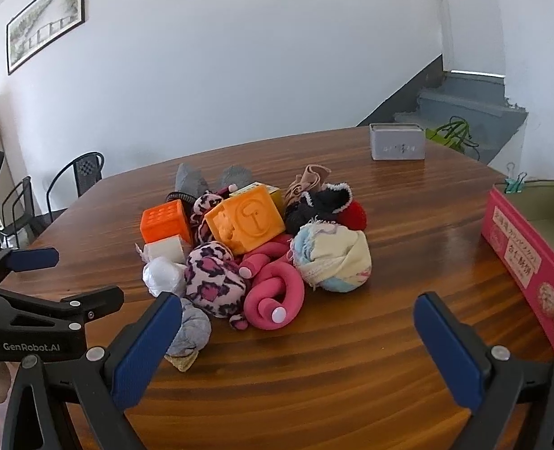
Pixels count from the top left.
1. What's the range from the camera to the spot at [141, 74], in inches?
62.1 inches.
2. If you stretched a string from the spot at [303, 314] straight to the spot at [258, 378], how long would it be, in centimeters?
6.5 centimeters.
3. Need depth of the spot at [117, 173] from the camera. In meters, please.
1.927 meters.
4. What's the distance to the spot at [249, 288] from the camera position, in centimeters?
22.0 centimeters.
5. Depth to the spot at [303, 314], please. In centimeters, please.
21.1 centimeters.
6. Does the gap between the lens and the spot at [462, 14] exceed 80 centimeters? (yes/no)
Yes.
